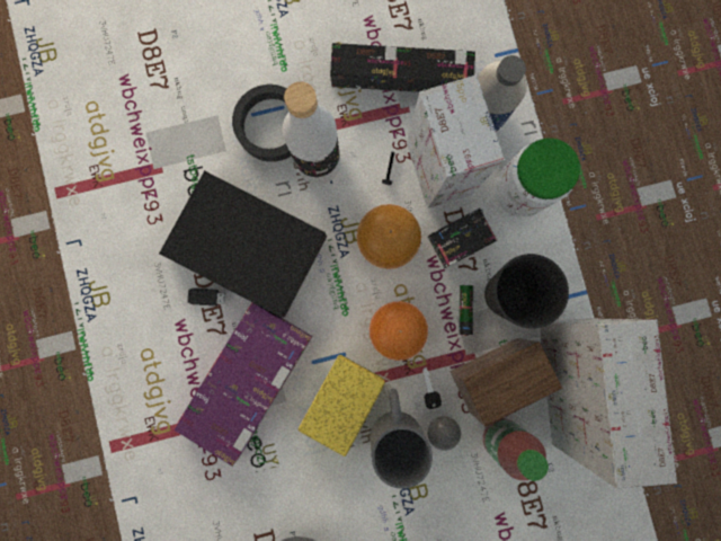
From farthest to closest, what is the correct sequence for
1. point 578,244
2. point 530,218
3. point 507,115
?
point 578,244, point 530,218, point 507,115

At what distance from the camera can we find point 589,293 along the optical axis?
5.041 feet

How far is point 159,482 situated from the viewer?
2.394 feet

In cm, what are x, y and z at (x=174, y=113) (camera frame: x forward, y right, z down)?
(76.8, -25.4, -21.4)

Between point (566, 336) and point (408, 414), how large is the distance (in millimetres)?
225

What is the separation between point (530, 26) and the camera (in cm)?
159.7

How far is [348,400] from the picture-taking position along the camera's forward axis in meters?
0.704

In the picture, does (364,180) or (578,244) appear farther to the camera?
(578,244)

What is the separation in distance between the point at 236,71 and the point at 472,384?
51.9cm

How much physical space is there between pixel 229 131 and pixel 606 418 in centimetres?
58.0

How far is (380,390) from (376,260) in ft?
0.535

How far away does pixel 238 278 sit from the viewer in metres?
0.707

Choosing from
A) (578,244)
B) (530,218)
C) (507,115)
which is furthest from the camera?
(578,244)

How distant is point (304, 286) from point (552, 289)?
12.38 inches

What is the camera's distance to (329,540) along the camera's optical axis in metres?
0.724

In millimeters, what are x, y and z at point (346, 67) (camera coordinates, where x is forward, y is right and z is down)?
(731, -18, -265)

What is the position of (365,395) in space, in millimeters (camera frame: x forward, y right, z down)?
(704, 6, 156)

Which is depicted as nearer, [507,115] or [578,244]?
[507,115]

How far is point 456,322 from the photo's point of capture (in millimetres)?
745

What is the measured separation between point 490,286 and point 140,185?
1.578 feet

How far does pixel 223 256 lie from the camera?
709 millimetres

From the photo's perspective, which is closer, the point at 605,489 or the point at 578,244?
the point at 605,489

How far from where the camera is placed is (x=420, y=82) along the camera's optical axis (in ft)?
2.422
